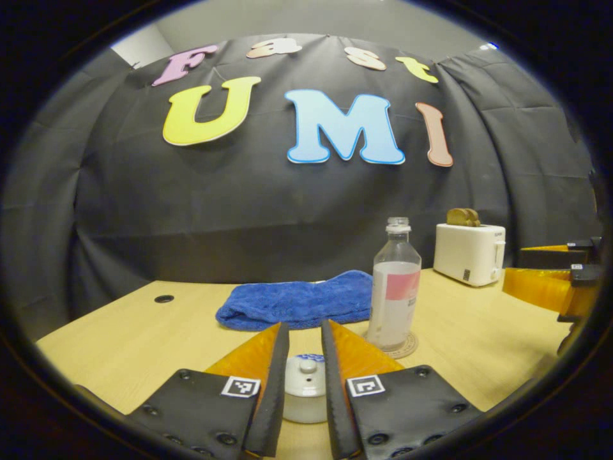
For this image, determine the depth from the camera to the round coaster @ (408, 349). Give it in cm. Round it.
Looks like 22 cm.
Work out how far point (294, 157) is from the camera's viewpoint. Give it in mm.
About 581 mm from the camera.
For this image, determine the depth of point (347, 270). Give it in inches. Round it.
It's roughly 24 in from the lens.
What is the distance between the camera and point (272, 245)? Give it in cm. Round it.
59 cm, roughly.
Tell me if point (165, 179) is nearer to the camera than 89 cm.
Yes
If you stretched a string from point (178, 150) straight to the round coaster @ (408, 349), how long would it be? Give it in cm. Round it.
82 cm or so.
